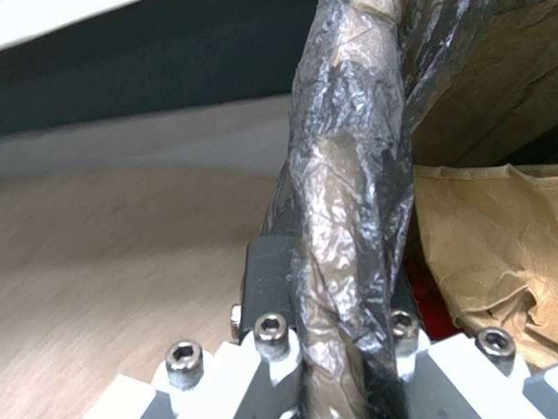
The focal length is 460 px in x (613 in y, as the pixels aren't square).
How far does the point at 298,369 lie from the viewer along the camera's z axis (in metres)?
0.098

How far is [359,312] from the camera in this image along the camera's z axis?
0.099 meters

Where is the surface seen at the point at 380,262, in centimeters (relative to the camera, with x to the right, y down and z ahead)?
(2.3, 0.9, 10.3)

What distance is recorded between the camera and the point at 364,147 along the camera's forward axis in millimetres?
110

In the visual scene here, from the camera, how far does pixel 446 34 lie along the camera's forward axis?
0.504 feet

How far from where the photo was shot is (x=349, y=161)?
109 mm

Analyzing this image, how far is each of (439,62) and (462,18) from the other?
13 millimetres

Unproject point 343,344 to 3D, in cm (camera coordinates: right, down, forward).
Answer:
(1.4, 2.2, 9.8)

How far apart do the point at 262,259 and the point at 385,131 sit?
1.61 inches

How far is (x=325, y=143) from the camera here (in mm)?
111

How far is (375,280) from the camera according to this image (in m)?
0.101

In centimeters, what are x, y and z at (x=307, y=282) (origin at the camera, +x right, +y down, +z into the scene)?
(0.6, 1.2, 10.3)

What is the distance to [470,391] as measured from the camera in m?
0.077

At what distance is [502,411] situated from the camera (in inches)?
2.89
